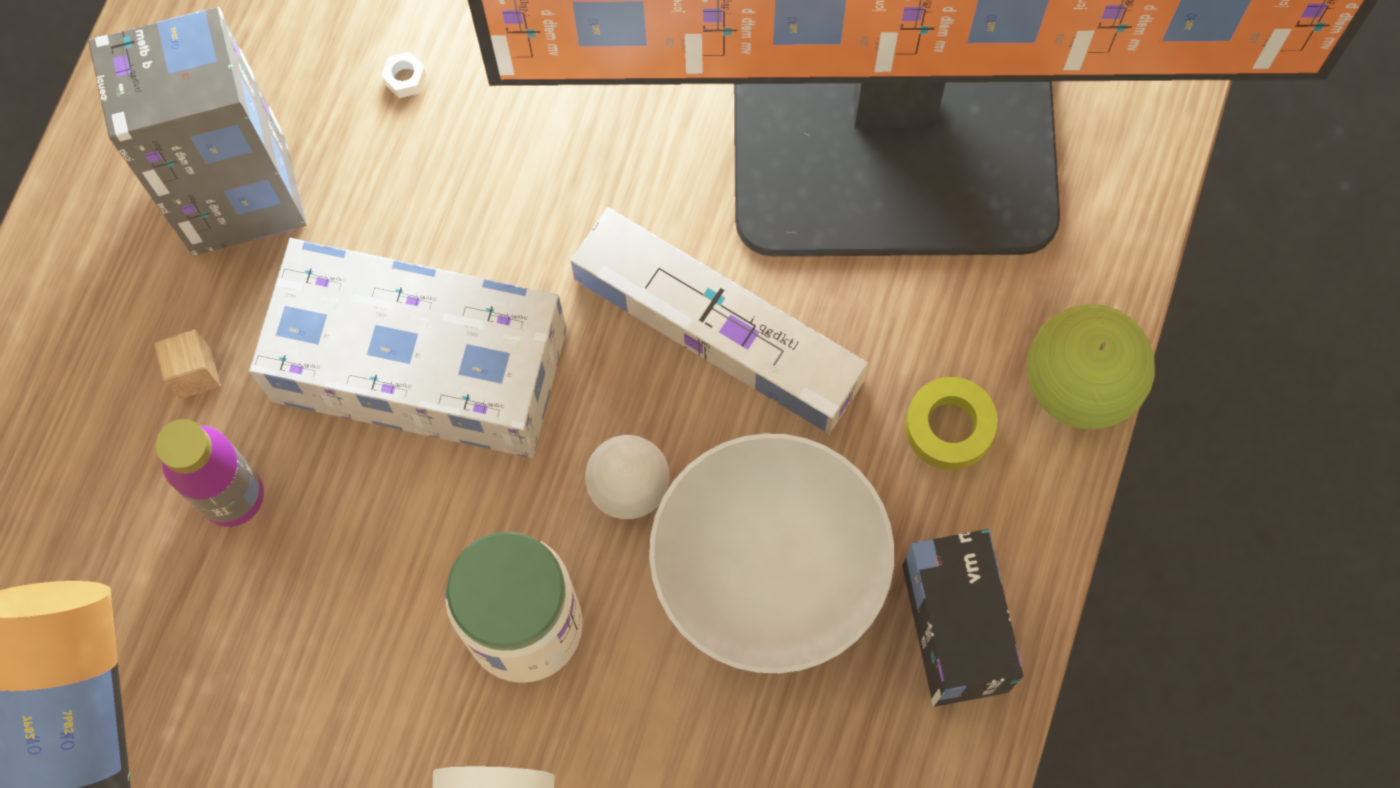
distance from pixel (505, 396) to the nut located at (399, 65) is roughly 0.3 metres
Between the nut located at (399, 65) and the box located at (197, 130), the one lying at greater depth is the nut.
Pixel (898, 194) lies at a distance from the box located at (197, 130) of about 0.5 metres.
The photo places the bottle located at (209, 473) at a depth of 1.2 metres.
